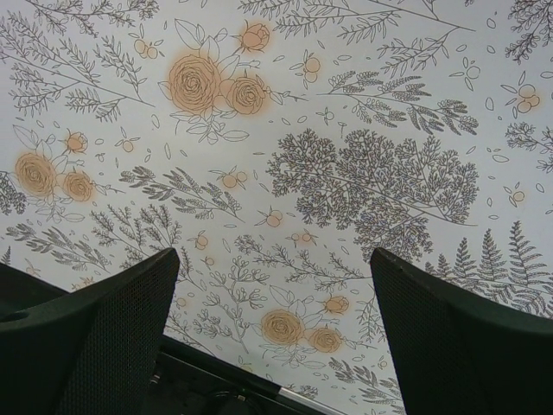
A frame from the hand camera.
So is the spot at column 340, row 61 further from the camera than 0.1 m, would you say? yes
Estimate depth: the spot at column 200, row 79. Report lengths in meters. 0.252 m
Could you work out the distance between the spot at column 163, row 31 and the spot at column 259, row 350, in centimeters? 28.2 cm
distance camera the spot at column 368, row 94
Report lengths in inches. 9.3 in
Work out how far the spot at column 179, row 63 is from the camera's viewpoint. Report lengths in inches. 9.9 in
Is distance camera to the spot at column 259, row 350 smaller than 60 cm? yes
